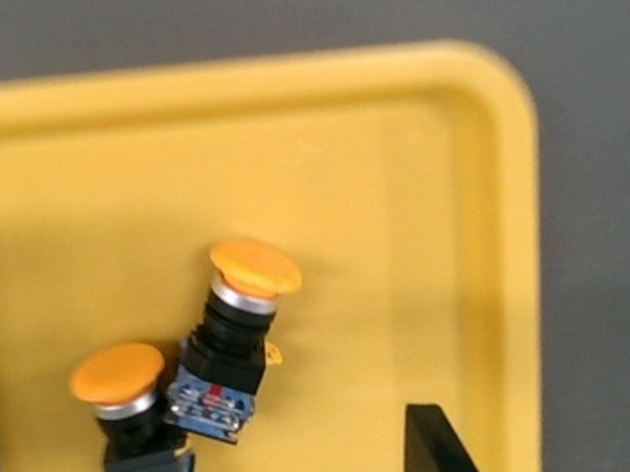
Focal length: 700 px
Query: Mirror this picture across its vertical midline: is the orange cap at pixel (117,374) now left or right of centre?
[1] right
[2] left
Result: 1
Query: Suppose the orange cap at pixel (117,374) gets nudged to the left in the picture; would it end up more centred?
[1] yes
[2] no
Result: 2
